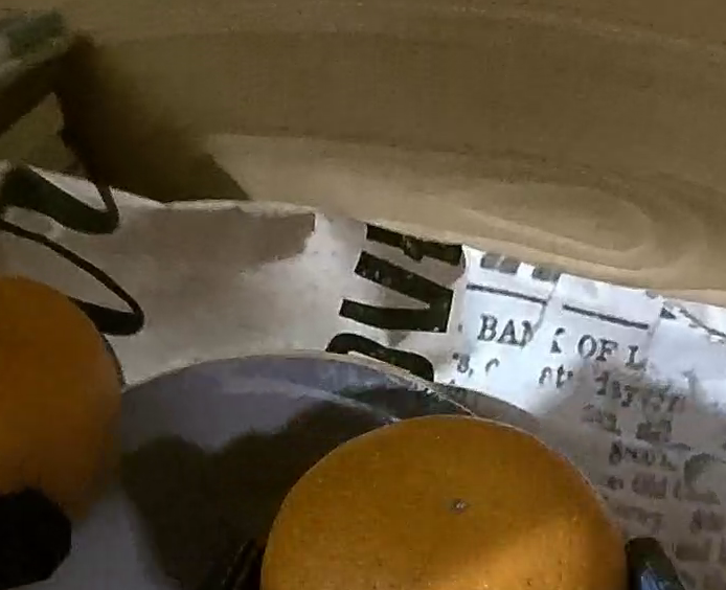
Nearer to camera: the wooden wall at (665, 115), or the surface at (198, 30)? The wooden wall at (665, 115).
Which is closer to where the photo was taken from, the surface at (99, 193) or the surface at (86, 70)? The surface at (99, 193).
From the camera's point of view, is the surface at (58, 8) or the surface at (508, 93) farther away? The surface at (58, 8).
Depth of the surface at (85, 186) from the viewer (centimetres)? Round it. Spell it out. Nineteen centimetres.
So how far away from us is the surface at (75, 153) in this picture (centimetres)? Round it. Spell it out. Twenty-eight centimetres.
